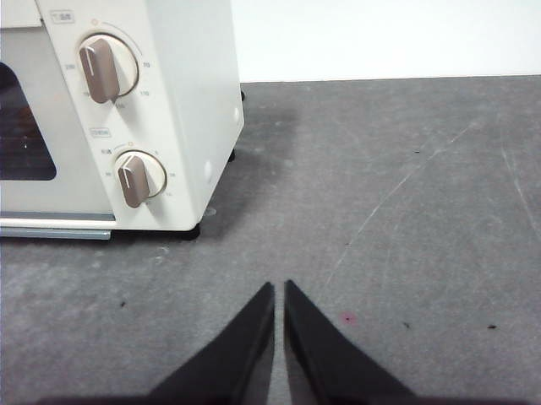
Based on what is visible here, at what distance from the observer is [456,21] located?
0.622 meters

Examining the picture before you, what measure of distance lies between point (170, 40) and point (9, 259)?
231mm

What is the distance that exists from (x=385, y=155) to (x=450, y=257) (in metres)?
0.175

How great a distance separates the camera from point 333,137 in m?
0.488

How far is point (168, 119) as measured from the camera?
243 mm

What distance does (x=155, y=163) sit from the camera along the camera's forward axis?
0.853 ft

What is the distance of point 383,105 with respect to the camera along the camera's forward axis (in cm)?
56.8

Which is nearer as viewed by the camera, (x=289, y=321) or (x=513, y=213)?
(x=289, y=321)

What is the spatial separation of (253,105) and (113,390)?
46.8 centimetres

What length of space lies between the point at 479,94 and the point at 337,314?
49.1 centimetres

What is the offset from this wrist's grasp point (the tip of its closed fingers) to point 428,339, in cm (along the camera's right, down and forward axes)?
(9.1, 5.5, 11.1)

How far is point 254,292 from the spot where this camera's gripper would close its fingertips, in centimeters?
15.7

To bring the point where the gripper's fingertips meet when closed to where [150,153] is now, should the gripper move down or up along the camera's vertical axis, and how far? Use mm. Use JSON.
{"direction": "up", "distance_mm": 62}

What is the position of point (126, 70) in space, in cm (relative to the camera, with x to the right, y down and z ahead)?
(-8.9, -7.7, 22.5)

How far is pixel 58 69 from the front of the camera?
234 millimetres

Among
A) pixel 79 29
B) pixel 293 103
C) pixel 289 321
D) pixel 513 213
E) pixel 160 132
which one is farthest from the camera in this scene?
pixel 293 103

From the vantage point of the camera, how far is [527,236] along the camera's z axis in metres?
0.310

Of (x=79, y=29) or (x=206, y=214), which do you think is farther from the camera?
(x=206, y=214)

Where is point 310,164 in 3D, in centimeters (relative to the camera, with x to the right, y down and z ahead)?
(3.8, -4.3, 43.2)

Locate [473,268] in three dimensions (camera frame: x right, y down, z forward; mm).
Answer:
(145, 50, 282)

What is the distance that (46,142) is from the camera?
267 millimetres

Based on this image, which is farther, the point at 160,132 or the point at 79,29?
the point at 160,132

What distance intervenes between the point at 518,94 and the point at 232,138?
1.523ft

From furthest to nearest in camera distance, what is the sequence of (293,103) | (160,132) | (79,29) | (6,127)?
1. (293,103)
2. (6,127)
3. (160,132)
4. (79,29)

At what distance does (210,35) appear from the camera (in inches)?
12.53

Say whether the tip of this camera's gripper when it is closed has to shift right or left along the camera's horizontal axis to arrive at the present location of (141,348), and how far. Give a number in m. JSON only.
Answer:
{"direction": "left", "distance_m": 0.086}

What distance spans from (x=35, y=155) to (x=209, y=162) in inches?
4.88
